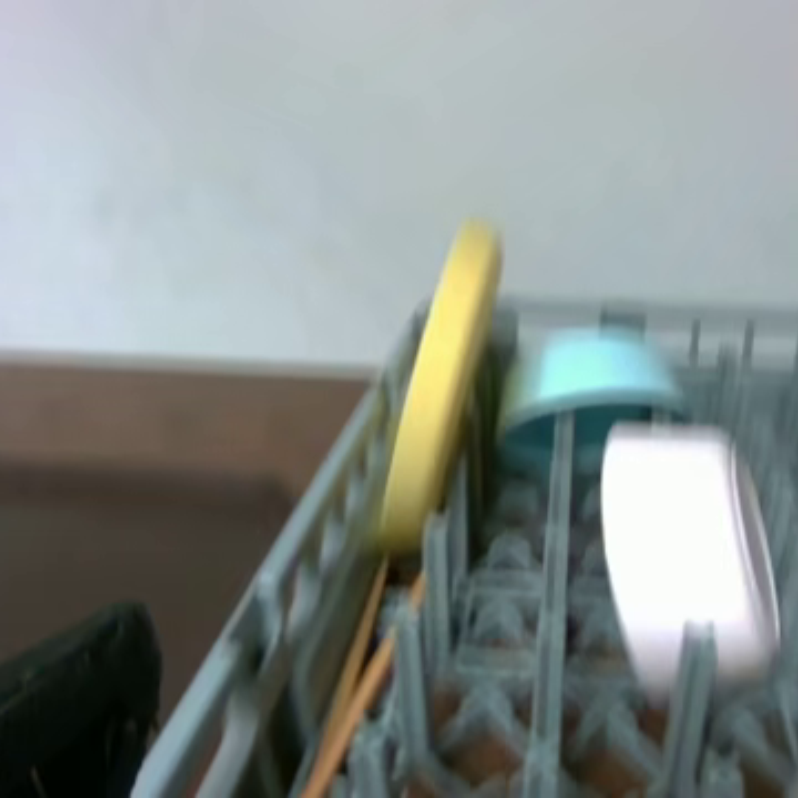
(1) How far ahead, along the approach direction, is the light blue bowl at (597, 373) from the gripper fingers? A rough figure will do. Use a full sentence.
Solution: Projected onto the approach axis, the distance from the fingertips to the light blue bowl at (597, 373) comes to 0.29 m.
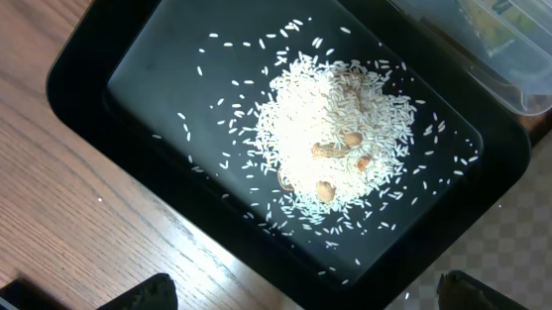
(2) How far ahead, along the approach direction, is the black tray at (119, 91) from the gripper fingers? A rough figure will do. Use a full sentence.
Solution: Projected onto the approach axis, the distance from the fingertips to the black tray at (119, 91) comes to 0.17 m.
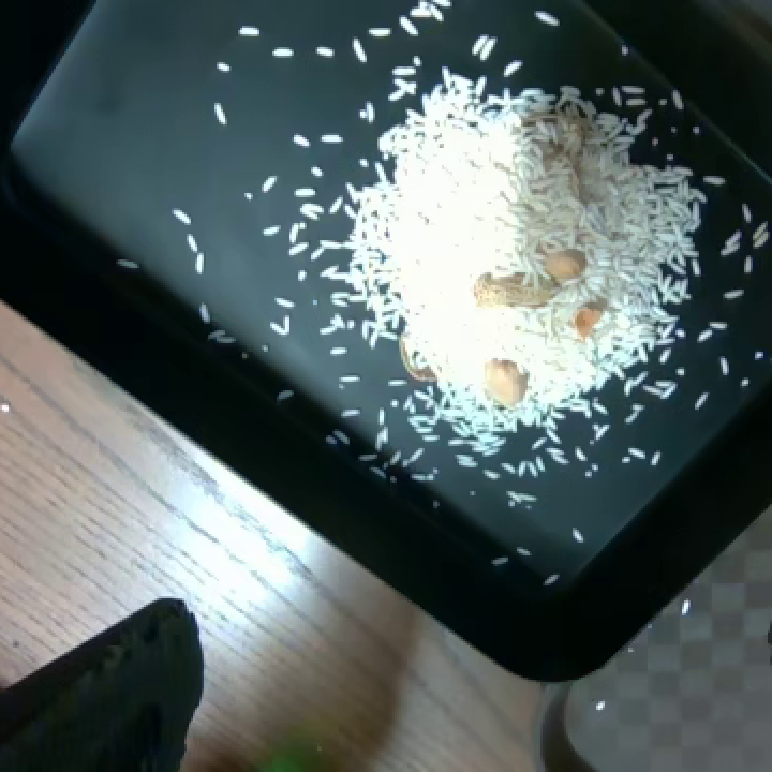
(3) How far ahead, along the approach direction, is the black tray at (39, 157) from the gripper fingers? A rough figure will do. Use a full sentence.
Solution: Projected onto the approach axis, the distance from the fingertips to the black tray at (39, 157) comes to 0.17 m.
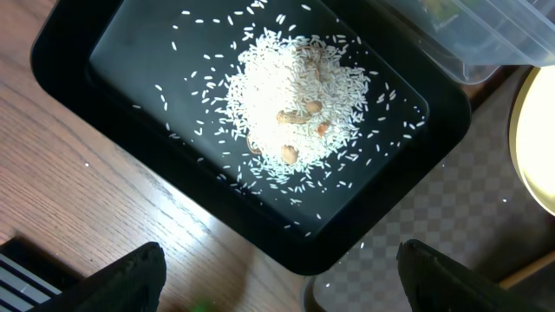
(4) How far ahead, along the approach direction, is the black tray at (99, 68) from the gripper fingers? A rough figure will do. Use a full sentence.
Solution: Projected onto the approach axis, the distance from the fingertips to the black tray at (99, 68) comes to 0.17 m.
